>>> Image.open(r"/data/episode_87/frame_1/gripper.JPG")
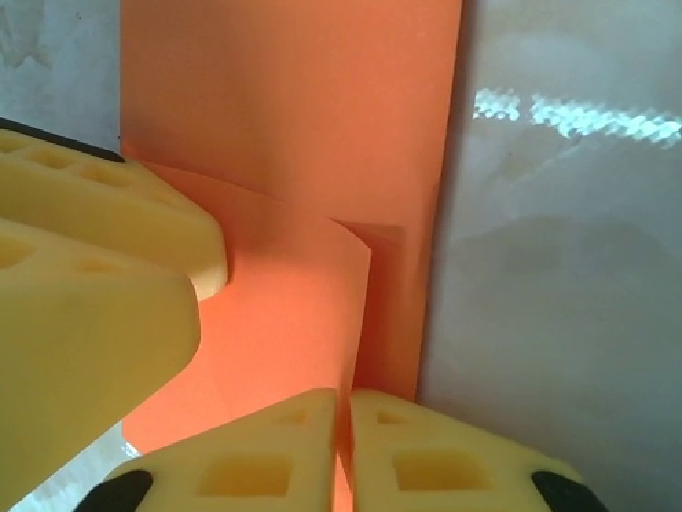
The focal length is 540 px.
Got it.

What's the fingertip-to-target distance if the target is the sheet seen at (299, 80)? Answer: 5.8 centimeters.
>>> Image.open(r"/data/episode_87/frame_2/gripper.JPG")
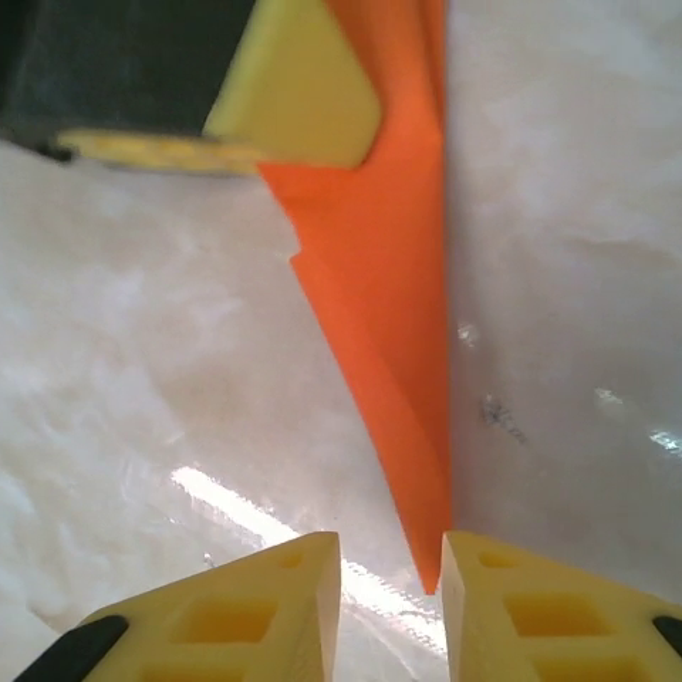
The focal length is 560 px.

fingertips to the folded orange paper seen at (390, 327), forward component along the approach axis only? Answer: 5.3 centimeters.
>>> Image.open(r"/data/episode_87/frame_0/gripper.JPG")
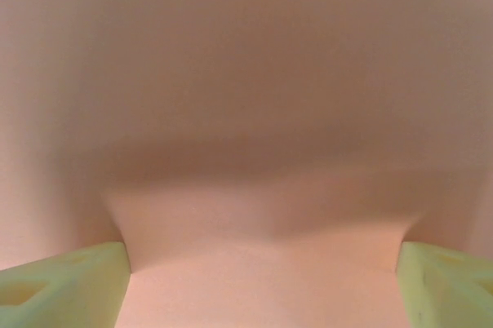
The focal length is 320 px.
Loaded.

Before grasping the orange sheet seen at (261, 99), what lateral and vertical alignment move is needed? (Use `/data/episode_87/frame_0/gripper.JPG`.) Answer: Left: 0.1 centimeters, up: 4.8 centimeters.
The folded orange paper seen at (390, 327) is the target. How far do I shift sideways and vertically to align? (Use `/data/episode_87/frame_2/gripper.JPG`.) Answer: Left: 0.0 centimeters, up: 1.9 centimeters.
